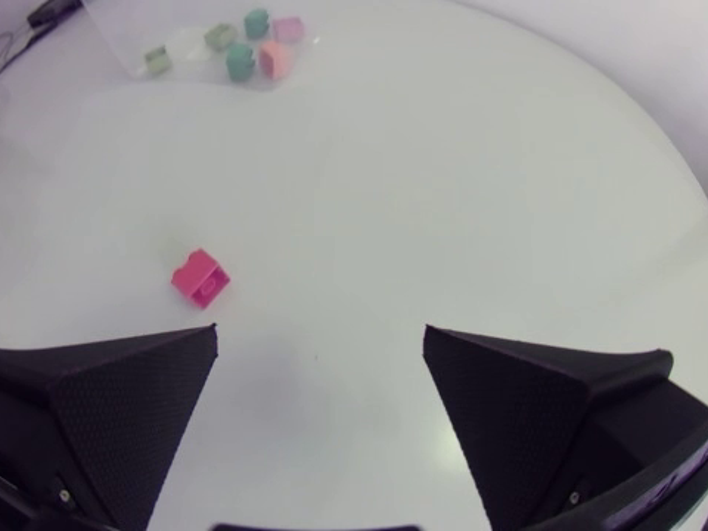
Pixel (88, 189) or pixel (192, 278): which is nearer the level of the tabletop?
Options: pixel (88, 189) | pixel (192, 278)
pixel (88, 189)
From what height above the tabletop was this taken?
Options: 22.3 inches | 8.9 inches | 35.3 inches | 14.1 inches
8.9 inches
